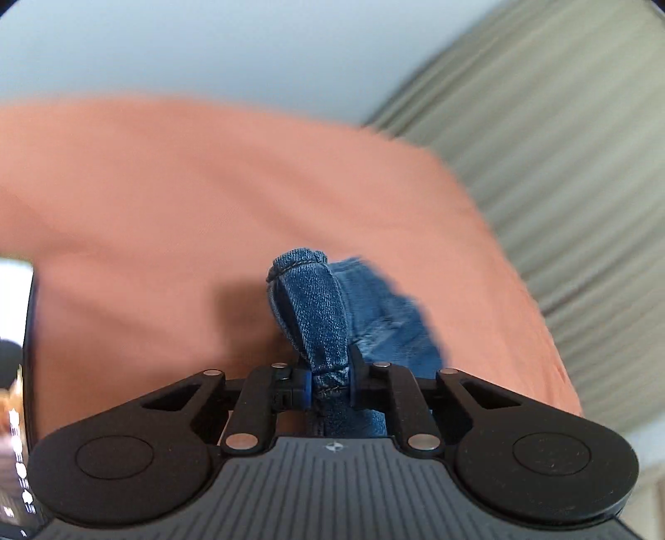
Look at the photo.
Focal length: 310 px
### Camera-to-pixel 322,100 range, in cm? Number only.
101.3

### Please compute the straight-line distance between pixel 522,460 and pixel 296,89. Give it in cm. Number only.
107.6

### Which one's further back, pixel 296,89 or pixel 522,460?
pixel 296,89

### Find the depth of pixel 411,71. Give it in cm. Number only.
106.8

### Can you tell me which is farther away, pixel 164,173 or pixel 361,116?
pixel 361,116

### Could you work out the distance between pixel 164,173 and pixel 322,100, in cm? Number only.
103.8

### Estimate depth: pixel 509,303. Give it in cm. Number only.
61.5

